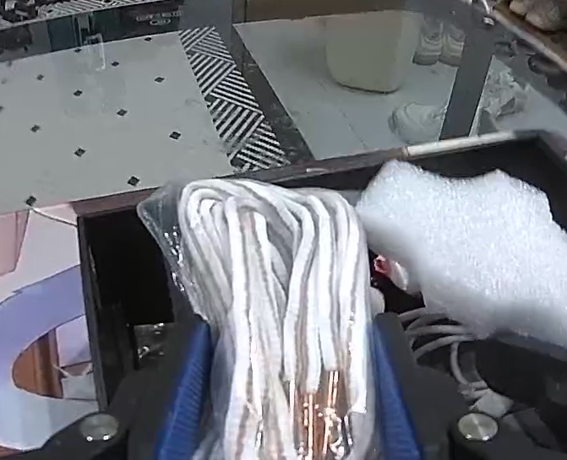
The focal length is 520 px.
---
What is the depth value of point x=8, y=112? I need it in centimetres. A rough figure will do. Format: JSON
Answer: {"answer_cm": 39}
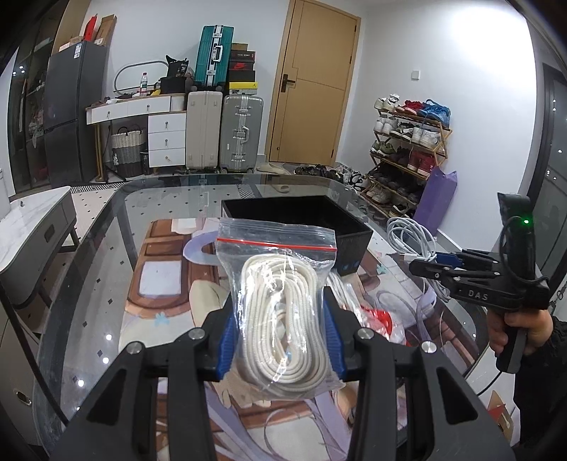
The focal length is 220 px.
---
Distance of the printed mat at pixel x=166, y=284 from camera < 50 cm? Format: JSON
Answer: {"answer": true}
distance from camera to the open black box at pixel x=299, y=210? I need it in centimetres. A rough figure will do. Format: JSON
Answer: {"answer_cm": 33}
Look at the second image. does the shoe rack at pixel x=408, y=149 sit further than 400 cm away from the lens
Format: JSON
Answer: {"answer": false}
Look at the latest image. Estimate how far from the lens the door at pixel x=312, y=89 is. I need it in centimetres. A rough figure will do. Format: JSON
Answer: {"answer_cm": 208}
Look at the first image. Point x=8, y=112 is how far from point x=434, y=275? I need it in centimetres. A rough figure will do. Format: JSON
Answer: {"answer_cm": 39}
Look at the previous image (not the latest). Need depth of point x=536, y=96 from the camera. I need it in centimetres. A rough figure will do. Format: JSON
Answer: {"answer_cm": 44}
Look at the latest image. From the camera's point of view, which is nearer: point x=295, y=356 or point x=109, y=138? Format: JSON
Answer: {"answer": "point x=295, y=356"}
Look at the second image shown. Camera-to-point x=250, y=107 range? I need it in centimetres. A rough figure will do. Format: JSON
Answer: {"answer_cm": 160}
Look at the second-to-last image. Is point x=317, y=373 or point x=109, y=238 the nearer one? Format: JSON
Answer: {"answer": "point x=317, y=373"}
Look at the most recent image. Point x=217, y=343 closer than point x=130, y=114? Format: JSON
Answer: {"answer": true}
